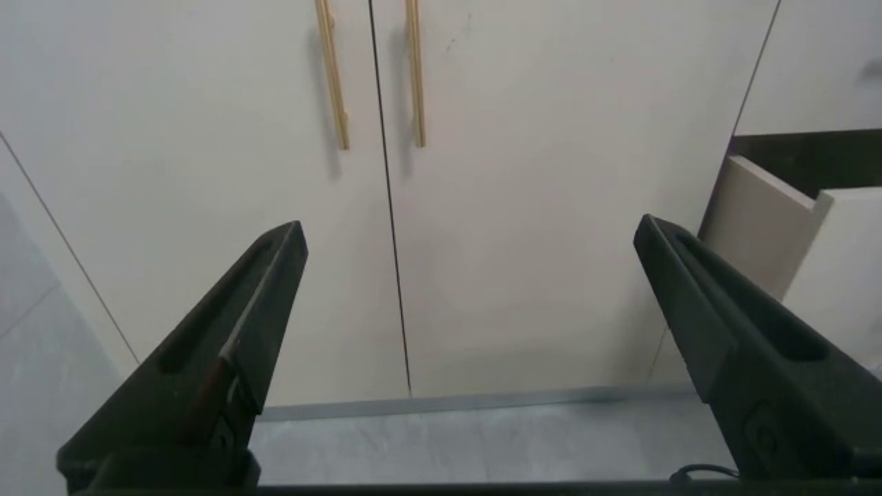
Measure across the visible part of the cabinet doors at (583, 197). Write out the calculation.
Real size ~ 39.6 cm
Opposite edges: (393, 197), (709, 197)
Size in pixels = 709 - 393 = 316 px
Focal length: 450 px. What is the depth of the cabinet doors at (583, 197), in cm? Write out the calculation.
Depth = focal length * real size / size in pixels = 450 * 39.6 / 316 = 56.4 cm
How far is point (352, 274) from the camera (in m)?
0.590
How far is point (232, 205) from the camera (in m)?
0.521
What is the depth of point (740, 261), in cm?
54.5
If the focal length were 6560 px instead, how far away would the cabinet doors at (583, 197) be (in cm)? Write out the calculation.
Depth = focal length * real size / size in pixels = 6560 * 39.6 / 316 = 822.1 cm
